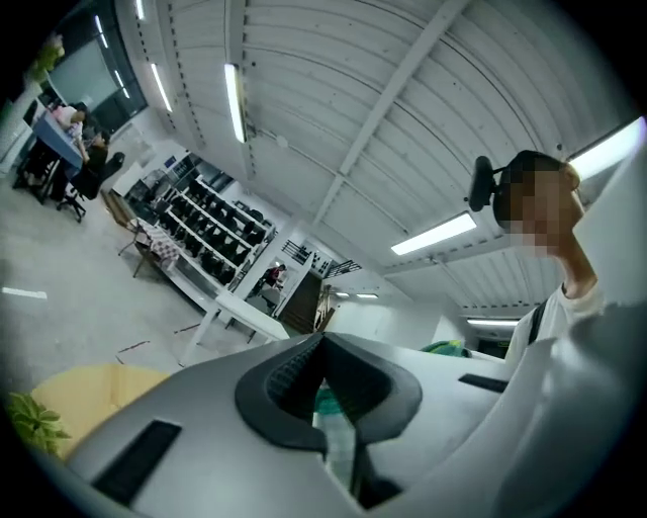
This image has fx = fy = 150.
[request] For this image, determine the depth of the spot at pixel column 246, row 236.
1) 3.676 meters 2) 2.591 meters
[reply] 2)
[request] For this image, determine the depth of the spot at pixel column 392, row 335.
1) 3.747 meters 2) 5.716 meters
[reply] 1)
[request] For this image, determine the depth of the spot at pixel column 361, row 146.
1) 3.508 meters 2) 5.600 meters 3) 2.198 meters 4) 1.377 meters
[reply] 4)
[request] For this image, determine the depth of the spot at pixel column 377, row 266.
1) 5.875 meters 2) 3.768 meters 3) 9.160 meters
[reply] 2)
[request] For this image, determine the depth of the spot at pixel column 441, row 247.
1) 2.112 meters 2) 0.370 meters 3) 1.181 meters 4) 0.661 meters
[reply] 1)
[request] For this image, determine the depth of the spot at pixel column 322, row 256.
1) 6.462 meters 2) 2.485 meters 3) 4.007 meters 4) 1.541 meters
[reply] 1)
